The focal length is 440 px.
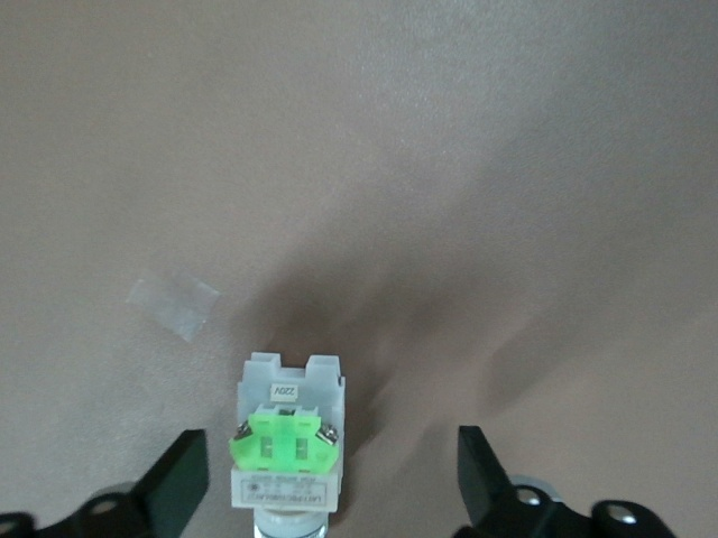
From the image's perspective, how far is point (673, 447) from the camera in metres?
0.170

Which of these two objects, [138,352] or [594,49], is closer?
[594,49]

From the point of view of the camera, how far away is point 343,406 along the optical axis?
0.158 metres

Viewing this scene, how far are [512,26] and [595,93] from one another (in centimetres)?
3.8

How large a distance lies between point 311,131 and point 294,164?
0.013m

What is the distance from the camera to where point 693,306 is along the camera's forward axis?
0.162 metres

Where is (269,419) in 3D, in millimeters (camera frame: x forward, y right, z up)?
(146, -31, -49)

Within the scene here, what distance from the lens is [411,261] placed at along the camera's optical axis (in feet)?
0.532

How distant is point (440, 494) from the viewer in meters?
0.176

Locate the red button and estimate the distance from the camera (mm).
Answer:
(290, 441), 146 mm

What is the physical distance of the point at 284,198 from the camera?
0.160 metres

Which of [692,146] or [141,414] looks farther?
[141,414]

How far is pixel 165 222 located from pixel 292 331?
0.206 ft

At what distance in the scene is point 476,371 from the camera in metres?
0.168

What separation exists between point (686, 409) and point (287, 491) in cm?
15.4

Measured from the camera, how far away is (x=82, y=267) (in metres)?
0.166

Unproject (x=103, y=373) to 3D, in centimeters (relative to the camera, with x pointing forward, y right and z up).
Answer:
(17.2, -10.3, -4.0)
